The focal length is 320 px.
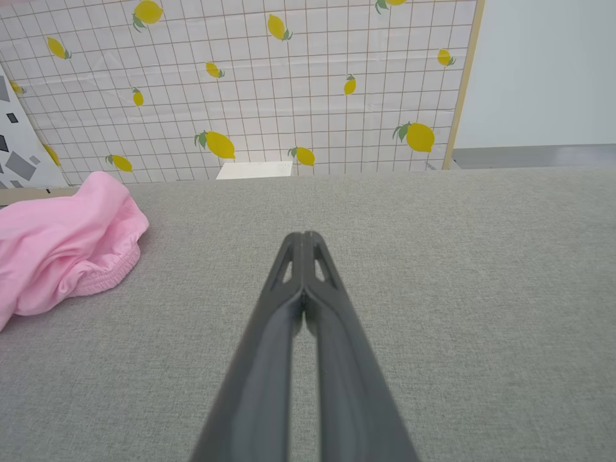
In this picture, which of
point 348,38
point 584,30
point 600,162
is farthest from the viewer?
point 600,162

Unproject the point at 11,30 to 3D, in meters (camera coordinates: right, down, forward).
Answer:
(-0.771, -0.522, 0.713)

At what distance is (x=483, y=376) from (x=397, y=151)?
0.79 meters

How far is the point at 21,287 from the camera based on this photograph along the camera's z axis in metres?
0.23

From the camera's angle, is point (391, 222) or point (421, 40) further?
point (421, 40)

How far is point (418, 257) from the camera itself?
294 mm

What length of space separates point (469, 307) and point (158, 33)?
882mm

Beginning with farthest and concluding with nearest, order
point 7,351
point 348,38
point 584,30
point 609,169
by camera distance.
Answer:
point 584,30, point 348,38, point 609,169, point 7,351

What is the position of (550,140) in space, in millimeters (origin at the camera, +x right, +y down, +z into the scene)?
(801, -299, 1038)

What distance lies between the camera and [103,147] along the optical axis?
93.0 cm

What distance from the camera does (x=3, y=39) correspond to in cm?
72.6

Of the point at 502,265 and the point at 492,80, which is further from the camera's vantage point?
the point at 492,80

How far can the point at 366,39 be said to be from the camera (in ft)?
2.42

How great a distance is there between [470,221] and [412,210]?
0.06m

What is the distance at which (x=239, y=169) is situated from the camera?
93.3 centimetres

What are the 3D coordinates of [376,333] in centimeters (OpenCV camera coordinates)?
(5.1, 7.6, 23.6)

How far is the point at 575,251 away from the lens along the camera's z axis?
0.29 meters

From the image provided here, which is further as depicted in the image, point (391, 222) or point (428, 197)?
point (428, 197)

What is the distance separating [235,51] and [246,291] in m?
0.71

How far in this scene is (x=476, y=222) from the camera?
0.33 m

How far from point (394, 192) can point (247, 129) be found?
0.62m

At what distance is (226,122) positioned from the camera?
873 millimetres

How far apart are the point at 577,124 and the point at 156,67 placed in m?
1.29
